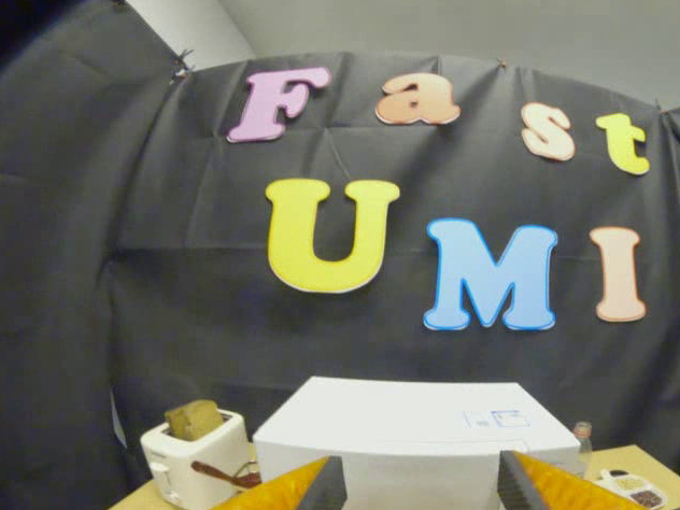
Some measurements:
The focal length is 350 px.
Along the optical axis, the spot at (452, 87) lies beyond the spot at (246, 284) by 6 in.
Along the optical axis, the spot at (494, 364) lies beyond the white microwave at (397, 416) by 13 in.
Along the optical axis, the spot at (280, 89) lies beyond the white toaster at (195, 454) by 25 in.
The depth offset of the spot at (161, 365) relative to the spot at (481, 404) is 14 in.
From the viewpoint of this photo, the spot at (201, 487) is 18 in away.
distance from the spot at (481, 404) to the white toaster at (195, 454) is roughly 21 in
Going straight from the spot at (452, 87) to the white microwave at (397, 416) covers 46 in.
